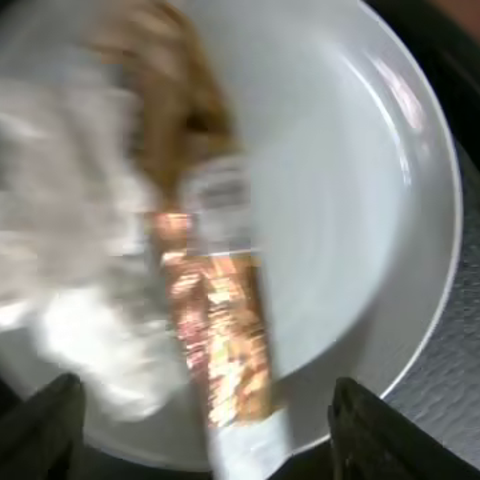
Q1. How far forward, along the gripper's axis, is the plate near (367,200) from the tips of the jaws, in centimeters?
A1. 8.8 cm.

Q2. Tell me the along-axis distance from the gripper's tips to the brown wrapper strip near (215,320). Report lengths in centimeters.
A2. 5.4 cm.

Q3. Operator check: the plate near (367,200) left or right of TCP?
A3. Right.

